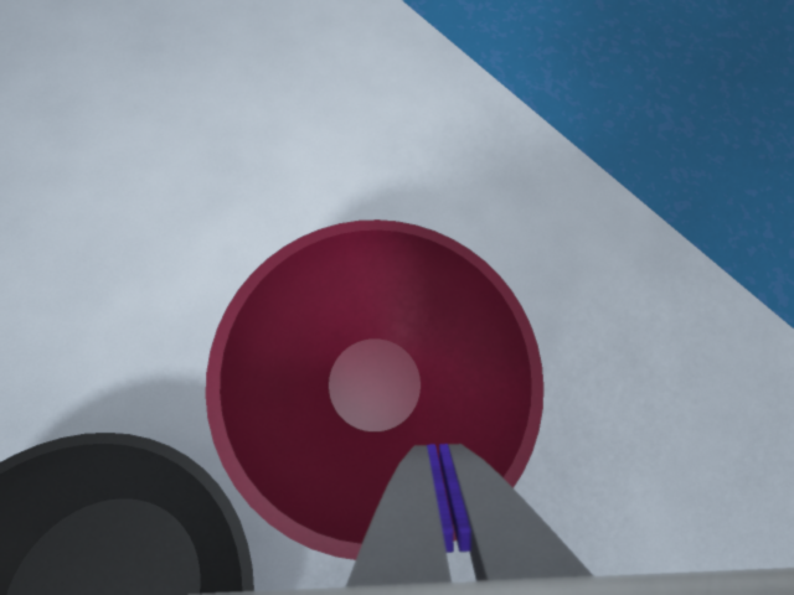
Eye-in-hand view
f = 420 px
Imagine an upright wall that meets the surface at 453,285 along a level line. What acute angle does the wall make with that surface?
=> 37 deg
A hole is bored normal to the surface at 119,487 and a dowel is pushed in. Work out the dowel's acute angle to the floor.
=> 45 deg
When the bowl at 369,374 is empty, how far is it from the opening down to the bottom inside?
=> 40 mm
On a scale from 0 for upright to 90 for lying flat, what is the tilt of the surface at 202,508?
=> 42 deg
